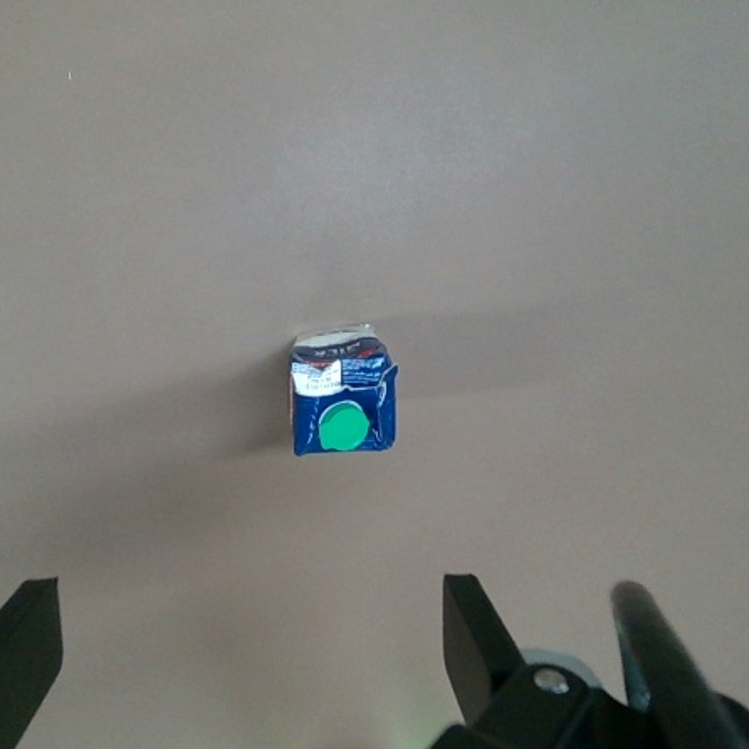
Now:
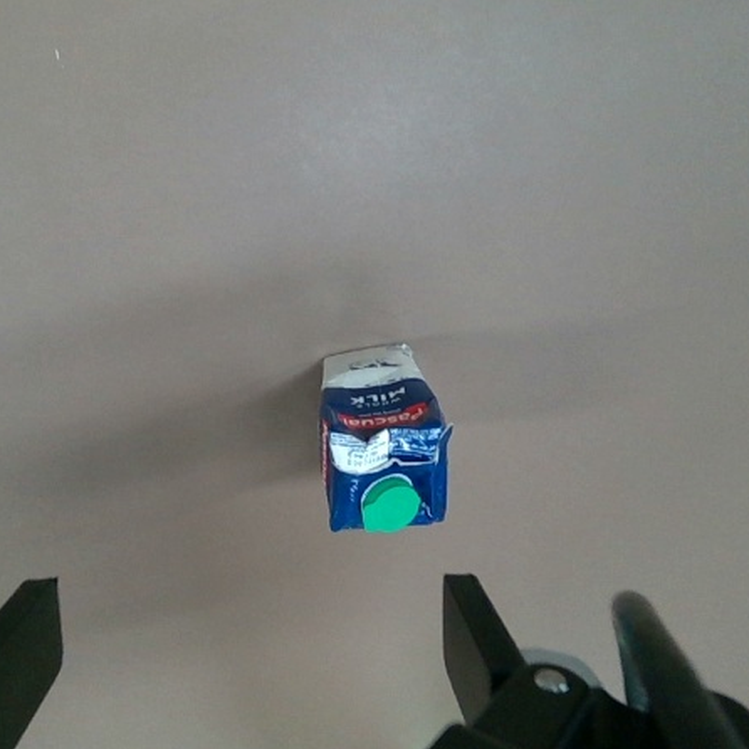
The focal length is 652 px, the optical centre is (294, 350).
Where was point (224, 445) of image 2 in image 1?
[208, 417]
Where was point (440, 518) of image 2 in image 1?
[389, 446]
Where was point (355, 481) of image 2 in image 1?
[313, 404]
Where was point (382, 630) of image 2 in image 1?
[353, 594]
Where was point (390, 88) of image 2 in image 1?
[351, 103]
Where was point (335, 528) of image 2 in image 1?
[299, 452]
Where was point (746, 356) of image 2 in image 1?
[669, 335]
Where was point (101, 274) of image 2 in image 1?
[102, 262]
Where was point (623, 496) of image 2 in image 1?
[568, 464]
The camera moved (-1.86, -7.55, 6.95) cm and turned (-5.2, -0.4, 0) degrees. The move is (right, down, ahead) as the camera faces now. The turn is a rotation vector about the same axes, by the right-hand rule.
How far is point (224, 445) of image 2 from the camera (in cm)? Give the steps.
In image 1: (208, 417)
Lens distortion: small
With the camera's turn undone = (208, 417) rotated by (5.2, 0.4, 0) degrees = (213, 358)
Parallax in y = 358 - 445 = -87 px
Pixels from centre = 358 - 350 = 8 px
Depth = (focal length * move down - pixels from centre * move ahead) / parallax = (652 * (-7.55) - 8 * 6.95) / (-87) = (-4922.6 - 55.6) / (-87) = -4978.2 / (-87) = 57.2 cm
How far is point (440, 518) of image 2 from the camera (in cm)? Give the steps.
In image 1: (389, 446)
Lens distortion: small
With the camera's turn undone = (389, 446) rotated by (5.2, 0.4, 0) degrees = (393, 386)
Parallax in y = 386 - 518 = -132 px
Pixels from centre = 386 - 350 = 36 px
Depth = (focal length * move down - pixels from centre * move ahead) / parallax = (652 * (-7.55) - 36 * 6.95) / (-132) = (-4922.6 - 250.2) / (-132) = -5172.8 / (-132) = 39.2 cm
